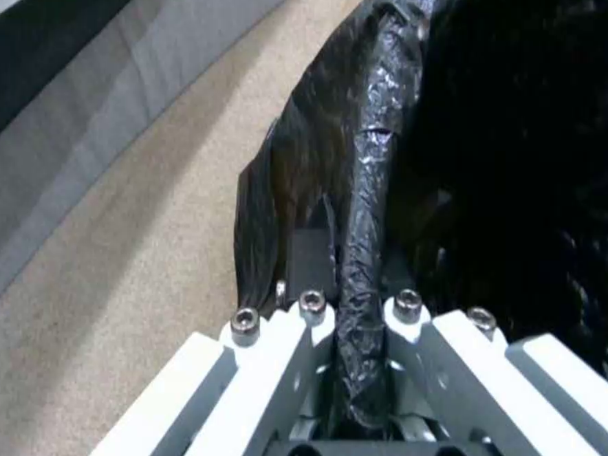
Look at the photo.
Comparing how far the point at <523, 18> and the point at <319, 262> are from the camera, the farther is the point at <523, 18>.
In this photo, of the point at <185, 78> and the point at <98, 106>, the one closer to the camera is the point at <98, 106>.
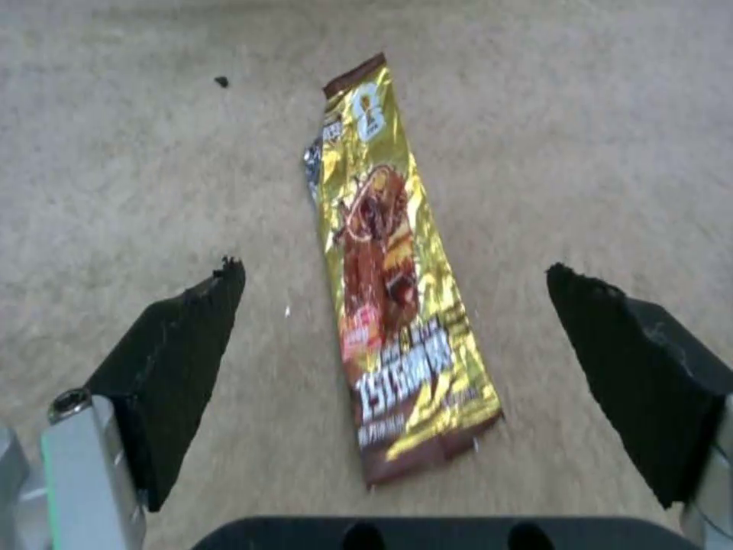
Comparing how far the point at <725, 412> and the point at <361, 455> are from the camera, the farther is the point at <361, 455>.
